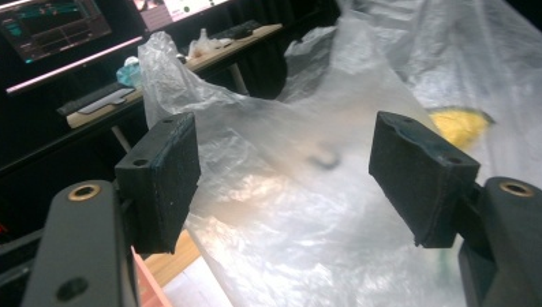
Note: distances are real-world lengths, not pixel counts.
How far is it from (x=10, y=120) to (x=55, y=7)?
594 millimetres

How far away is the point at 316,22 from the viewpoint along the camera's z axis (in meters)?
1.354

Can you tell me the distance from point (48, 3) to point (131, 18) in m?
0.314

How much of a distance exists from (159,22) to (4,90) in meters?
0.698

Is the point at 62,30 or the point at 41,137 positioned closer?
the point at 62,30

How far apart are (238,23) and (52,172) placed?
142.1 centimetres

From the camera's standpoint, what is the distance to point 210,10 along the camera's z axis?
151.2cm

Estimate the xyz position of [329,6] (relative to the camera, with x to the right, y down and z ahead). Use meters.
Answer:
(0.265, -0.666, 1.333)

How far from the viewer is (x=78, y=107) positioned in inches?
46.16

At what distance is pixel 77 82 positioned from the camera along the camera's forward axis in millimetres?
1428

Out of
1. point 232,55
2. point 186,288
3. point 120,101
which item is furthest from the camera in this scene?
point 232,55

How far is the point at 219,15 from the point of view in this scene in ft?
6.245

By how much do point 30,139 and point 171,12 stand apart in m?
0.936

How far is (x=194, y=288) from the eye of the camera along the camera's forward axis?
37.0cm

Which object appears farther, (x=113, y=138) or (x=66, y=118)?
(x=113, y=138)

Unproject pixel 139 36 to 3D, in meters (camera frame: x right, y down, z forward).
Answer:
(-0.632, -0.566, 1.421)

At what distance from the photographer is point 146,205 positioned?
3.26 inches

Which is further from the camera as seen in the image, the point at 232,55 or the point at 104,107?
the point at 232,55

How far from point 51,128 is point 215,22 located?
1.113 meters

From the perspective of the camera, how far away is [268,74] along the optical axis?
6.274 ft

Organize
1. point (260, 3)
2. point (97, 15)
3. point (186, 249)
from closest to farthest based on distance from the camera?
point (186, 249) < point (97, 15) < point (260, 3)

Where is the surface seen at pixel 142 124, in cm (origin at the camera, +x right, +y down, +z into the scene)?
(-66.5, -14.8, 153.1)

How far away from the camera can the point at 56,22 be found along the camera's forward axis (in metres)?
1.224
